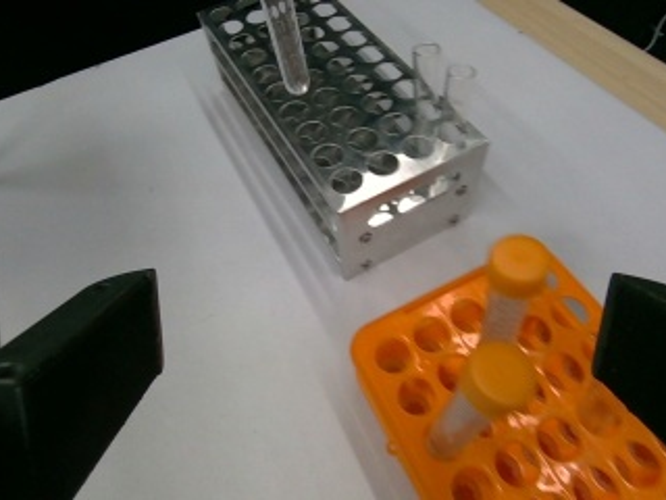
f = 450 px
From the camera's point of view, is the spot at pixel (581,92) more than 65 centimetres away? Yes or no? No
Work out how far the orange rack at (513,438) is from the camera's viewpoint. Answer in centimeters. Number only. 19.9
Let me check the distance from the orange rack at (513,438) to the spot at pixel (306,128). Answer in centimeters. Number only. 20.5
